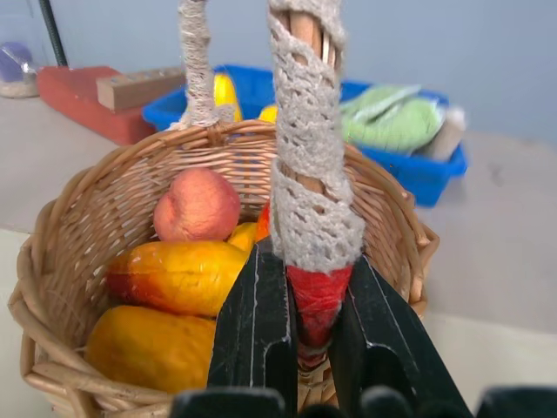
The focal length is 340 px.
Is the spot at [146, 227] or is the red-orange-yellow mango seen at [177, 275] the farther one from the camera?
the spot at [146, 227]
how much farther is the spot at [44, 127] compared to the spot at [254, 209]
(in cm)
22.3 cm
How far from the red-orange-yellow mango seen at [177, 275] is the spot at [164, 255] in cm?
1.7 cm
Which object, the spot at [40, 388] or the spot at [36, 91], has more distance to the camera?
the spot at [36, 91]
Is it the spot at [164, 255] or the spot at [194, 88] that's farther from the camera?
the spot at [194, 88]
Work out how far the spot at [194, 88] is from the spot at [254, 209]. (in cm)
10.5 cm
